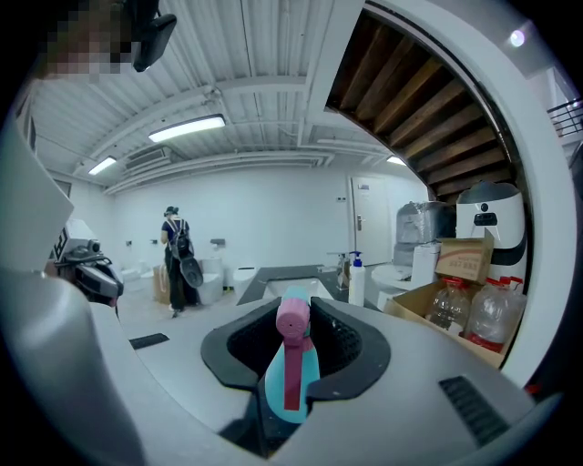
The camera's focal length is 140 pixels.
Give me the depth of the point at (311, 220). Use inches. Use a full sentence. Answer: Measured from the camera, the point at (311, 220) is 105.9 in away.
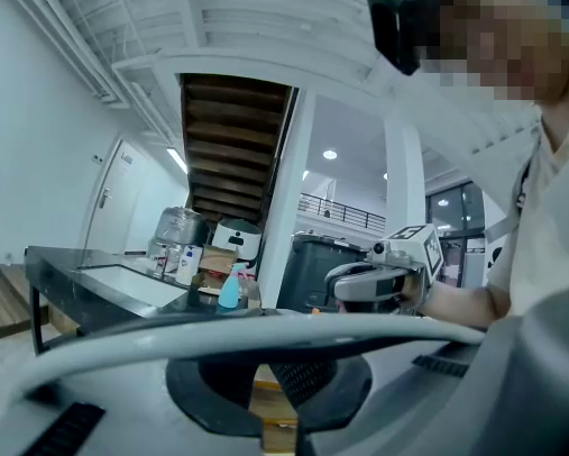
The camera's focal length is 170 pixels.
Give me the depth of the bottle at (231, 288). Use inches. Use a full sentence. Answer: Measured from the camera, the bottle at (231, 288) is 25.6 in away.
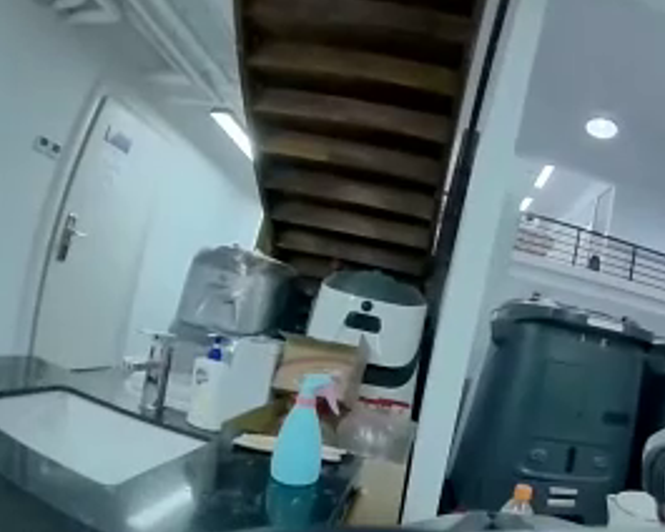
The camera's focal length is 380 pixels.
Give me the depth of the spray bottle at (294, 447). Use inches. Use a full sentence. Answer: Measured from the camera, the spray bottle at (294, 447) is 23.5 in away.
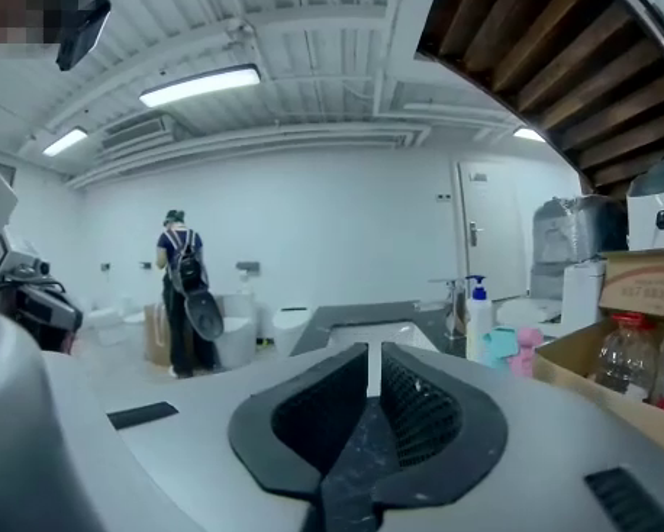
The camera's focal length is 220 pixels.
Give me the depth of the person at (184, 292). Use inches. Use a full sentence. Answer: Measured from the camera, the person at (184, 292) is 73.6 in away.
